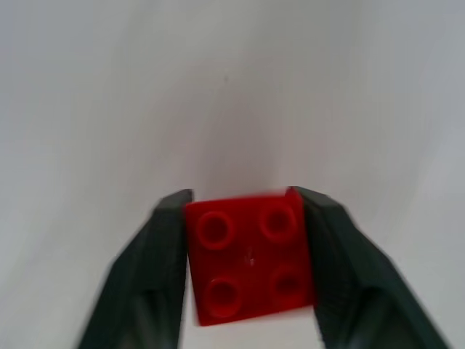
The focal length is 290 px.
Report the depth value at the red cube at (249, 258). (in metres)
Answer:
roughly 0.076 m
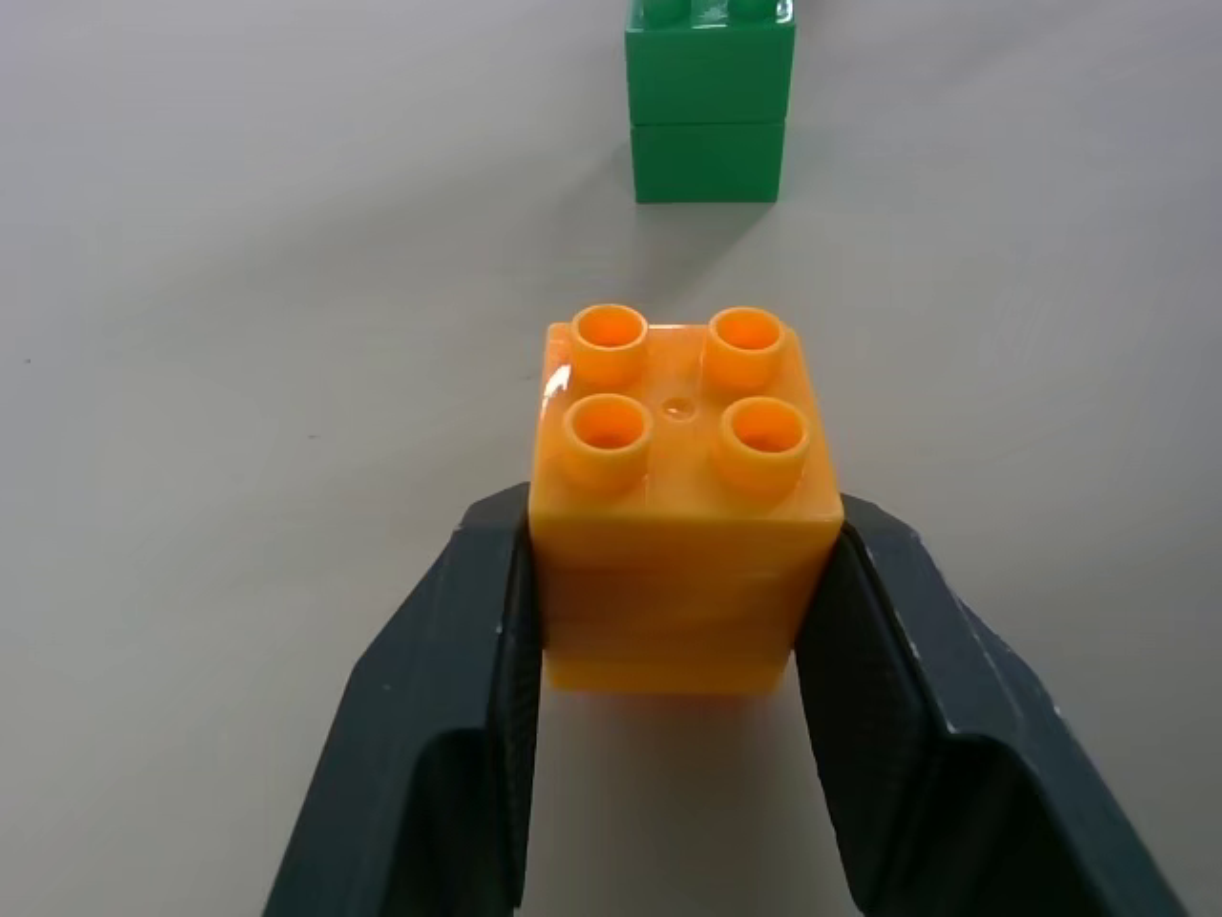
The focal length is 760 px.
Report the depth value at the green cube at (680, 161). (in metres)
Answer:
roughly 0.170 m
